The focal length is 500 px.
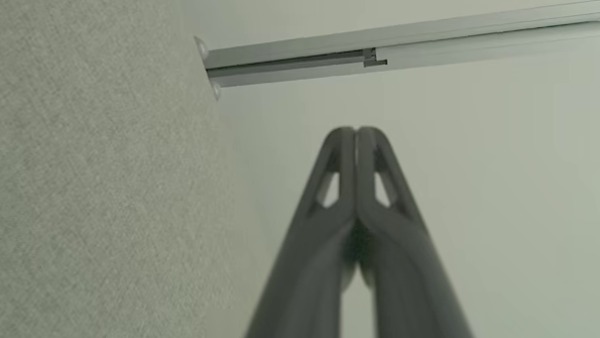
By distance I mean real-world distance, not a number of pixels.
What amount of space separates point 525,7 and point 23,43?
0.626 meters

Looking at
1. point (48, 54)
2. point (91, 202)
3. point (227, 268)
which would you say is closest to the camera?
point (48, 54)

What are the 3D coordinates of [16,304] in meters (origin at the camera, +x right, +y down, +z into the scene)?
(-0.111, 0.053, 0.217)

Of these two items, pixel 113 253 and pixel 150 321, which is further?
pixel 150 321

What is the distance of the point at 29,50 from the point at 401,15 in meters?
0.550

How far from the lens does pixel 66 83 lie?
0.817 ft

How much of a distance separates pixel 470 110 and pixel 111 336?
2.034 ft

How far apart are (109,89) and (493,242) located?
0.773m

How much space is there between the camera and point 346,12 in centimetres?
69.3

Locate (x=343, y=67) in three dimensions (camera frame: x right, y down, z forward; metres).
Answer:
(0.067, -0.157, 0.746)

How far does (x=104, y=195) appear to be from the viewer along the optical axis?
27.4cm

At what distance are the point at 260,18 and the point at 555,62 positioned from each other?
44.4 centimetres

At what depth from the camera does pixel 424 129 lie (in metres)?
0.777

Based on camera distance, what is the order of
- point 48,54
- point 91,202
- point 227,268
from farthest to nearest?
point 227,268 > point 91,202 > point 48,54

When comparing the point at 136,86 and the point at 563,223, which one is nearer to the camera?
the point at 136,86

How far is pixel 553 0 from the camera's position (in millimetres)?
628

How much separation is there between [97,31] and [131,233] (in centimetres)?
11.3

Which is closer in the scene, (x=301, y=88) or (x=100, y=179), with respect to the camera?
(x=100, y=179)

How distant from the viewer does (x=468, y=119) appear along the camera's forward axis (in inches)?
29.77

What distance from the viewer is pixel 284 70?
76.6 cm

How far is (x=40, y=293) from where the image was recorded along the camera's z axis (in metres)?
0.230

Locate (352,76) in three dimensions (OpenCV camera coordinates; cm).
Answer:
(8.1, -14.3, 74.9)

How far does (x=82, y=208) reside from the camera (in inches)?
10.12
